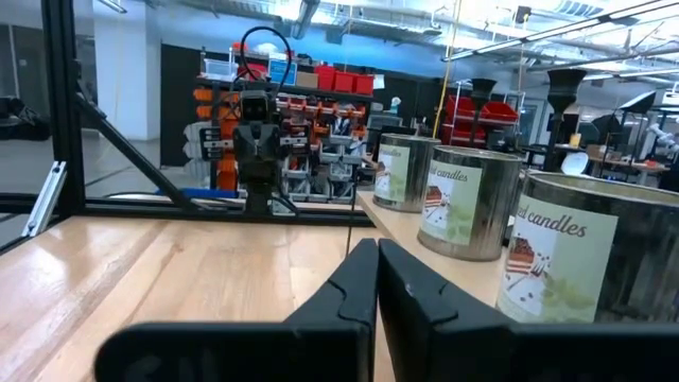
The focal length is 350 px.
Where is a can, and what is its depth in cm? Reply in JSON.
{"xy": [472, 178], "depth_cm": 27.7}
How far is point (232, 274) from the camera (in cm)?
52.7
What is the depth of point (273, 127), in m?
0.572
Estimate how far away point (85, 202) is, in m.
0.699
